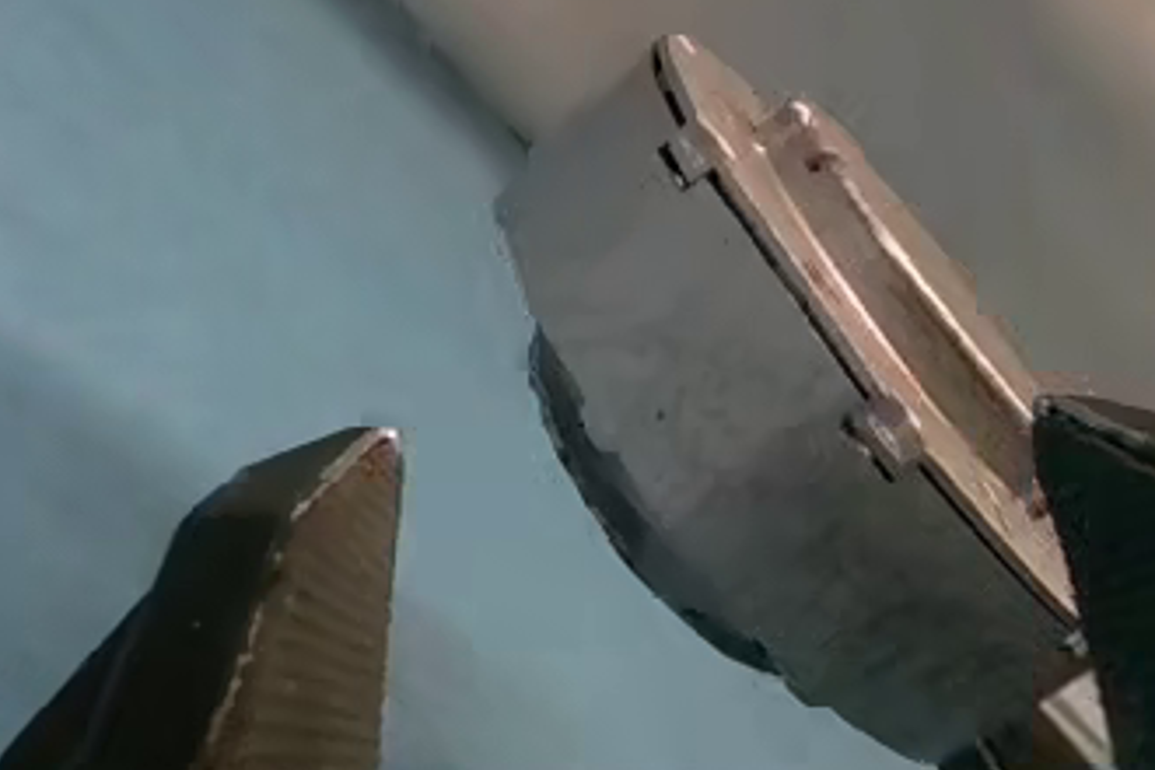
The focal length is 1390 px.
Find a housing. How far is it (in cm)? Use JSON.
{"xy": [775, 418], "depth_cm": 11.8}
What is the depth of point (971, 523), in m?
0.12
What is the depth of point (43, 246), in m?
0.24
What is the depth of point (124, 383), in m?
0.23
